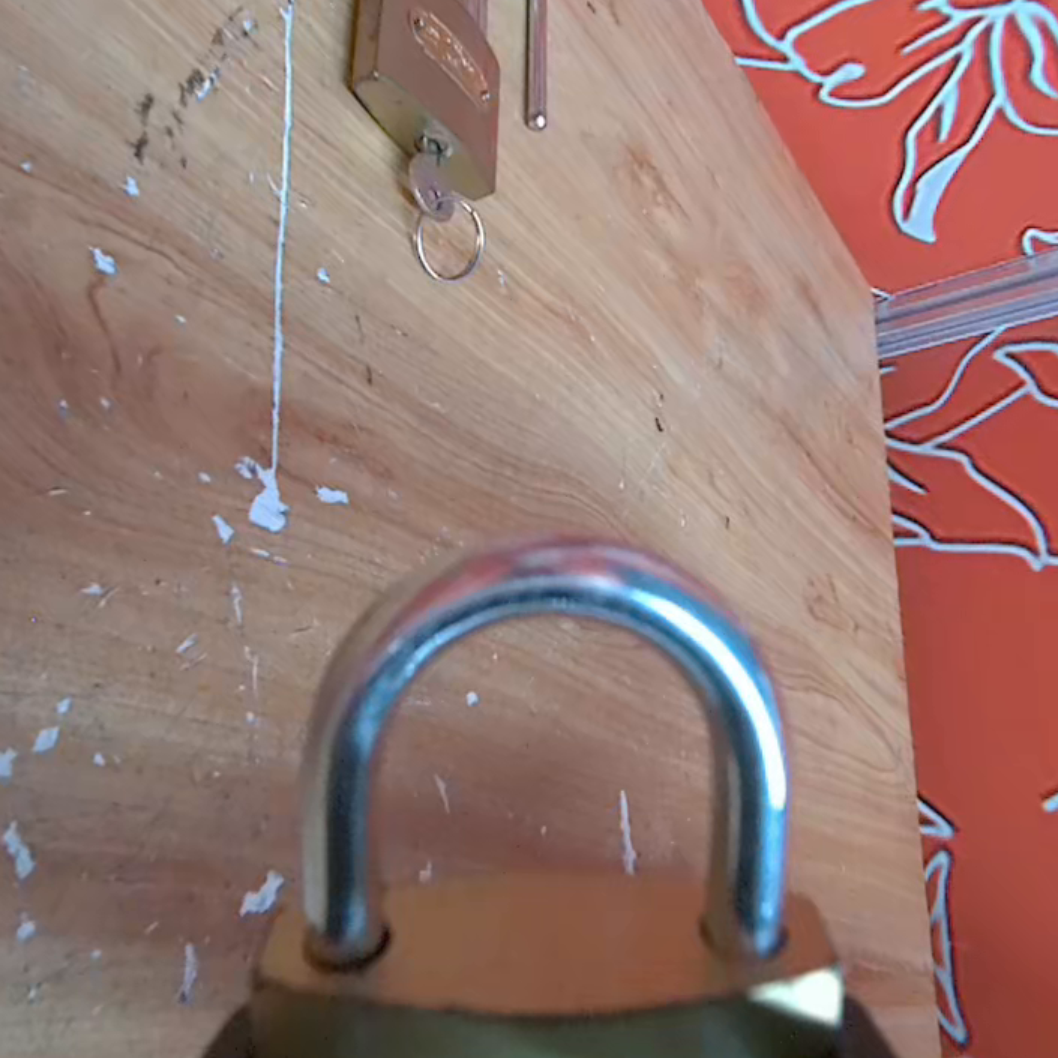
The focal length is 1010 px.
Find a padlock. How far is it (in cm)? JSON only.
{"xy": [545, 1049], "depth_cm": 7.6}
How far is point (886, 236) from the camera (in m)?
0.761
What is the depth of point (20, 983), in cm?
16.4
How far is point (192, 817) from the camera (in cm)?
19.7
